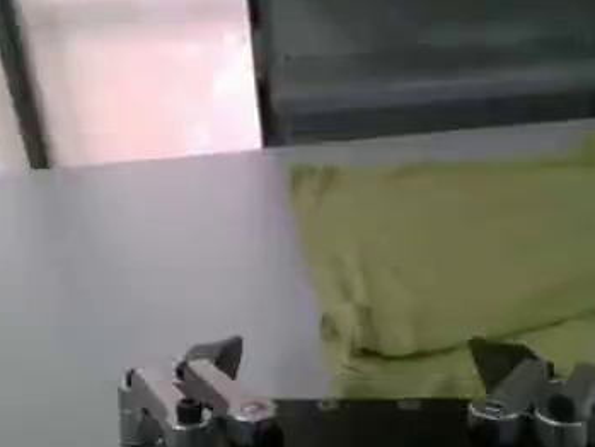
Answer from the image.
Which one's nearer, the spot at pixel (38, 38) or the spot at pixel (306, 19)? Answer: spot at pixel (306, 19)
What's the additional depth of the spot at pixel (149, 139) compared with the spot at pixel (394, 53), in metres? Just the number. Answer: 0.34
The spot at pixel (340, 261) is how far from the camera, in metres? Just the number. Answer: 0.34
what depth is the spot at pixel (62, 338) at
Give it in metres. Just the number. Answer: 0.30
